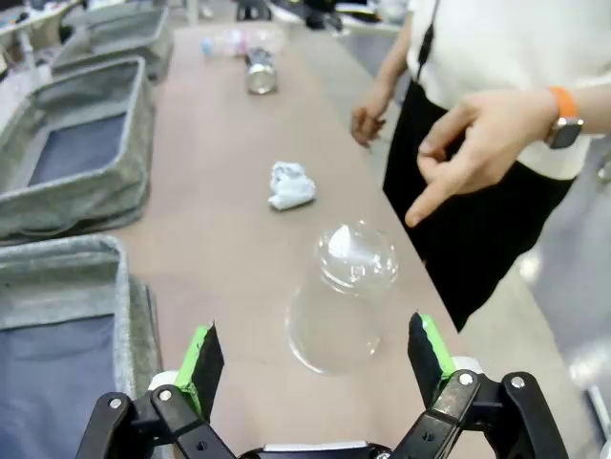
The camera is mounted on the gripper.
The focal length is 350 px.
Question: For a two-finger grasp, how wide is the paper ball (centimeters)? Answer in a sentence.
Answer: The true width of the paper ball is 4.9 centimeters.

